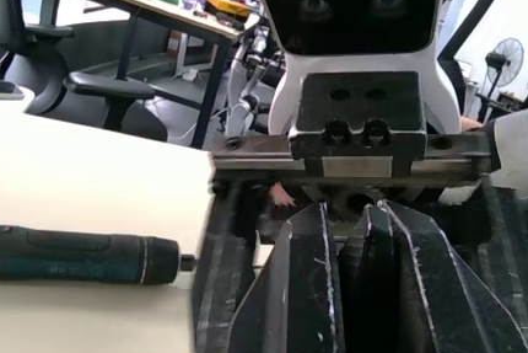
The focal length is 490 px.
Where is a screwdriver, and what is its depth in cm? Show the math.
Position in the image: (44, 253)
Endpoints: (50, 280), (51, 232)
Apparent span = √((51 - 50)² + (280 - 232)²) = 48 px
Real span ≈ 3.5 cm
Depth = focal length × real span / apparent span = 490 × 3.5 / 48 = 35.7 cm
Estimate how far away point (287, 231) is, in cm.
7.8
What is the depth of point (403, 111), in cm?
11.9
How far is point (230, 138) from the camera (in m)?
0.14
